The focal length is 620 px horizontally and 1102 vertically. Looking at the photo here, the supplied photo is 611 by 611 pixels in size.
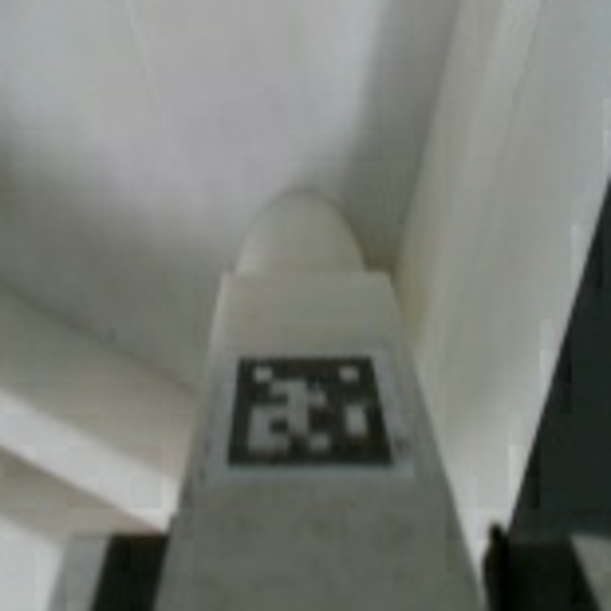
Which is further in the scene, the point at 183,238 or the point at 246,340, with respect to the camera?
the point at 183,238

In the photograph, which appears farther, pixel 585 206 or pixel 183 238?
pixel 183 238

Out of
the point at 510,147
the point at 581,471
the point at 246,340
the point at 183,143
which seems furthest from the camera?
the point at 581,471

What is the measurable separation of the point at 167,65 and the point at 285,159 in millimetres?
29

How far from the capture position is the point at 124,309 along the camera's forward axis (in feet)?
0.48

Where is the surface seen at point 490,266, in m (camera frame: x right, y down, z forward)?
(0.036, -0.004, 0.122)

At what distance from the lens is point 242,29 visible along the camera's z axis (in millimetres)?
136

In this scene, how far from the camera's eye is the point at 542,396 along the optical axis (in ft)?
0.42

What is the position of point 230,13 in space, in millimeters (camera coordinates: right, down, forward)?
(-16, -36, 135)

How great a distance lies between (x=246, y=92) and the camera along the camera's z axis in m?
0.14

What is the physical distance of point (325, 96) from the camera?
0.457ft

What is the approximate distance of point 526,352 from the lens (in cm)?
12.5

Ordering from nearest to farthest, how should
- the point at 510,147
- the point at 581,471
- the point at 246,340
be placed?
1. the point at 246,340
2. the point at 510,147
3. the point at 581,471

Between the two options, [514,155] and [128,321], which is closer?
[514,155]

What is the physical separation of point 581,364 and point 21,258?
135mm

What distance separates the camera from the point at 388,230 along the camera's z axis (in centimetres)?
14.6

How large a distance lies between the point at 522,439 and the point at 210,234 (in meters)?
0.07

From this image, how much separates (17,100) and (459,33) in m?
0.10

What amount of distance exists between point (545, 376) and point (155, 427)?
80 millimetres

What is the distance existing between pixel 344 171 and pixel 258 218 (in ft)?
0.07

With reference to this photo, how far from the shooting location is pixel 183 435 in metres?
0.14

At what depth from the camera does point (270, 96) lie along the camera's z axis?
139 millimetres

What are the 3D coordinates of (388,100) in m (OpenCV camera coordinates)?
(0.019, -0.026, 0.140)
